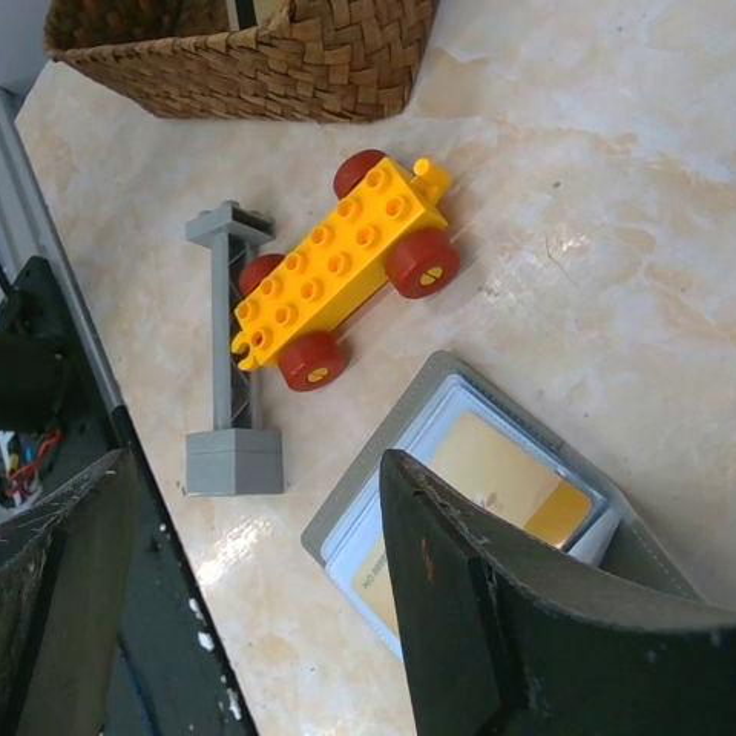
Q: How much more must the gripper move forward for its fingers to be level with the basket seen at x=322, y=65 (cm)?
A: 17.4
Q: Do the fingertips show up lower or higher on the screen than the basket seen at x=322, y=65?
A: lower
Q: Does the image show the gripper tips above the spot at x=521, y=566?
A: yes
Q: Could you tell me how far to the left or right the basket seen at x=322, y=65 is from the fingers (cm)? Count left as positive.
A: -2.2
